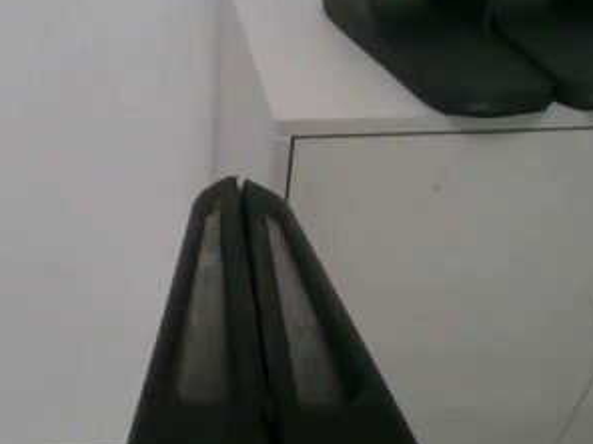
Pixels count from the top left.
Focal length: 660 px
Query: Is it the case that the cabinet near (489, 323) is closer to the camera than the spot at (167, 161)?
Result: Yes.
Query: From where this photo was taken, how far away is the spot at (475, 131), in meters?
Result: Looks like 0.313 m.
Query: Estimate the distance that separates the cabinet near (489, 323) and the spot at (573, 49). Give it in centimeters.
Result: The distance is about 15.4 cm.
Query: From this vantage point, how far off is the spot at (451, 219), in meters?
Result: Looks like 0.341 m.
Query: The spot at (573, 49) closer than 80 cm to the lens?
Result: Yes.
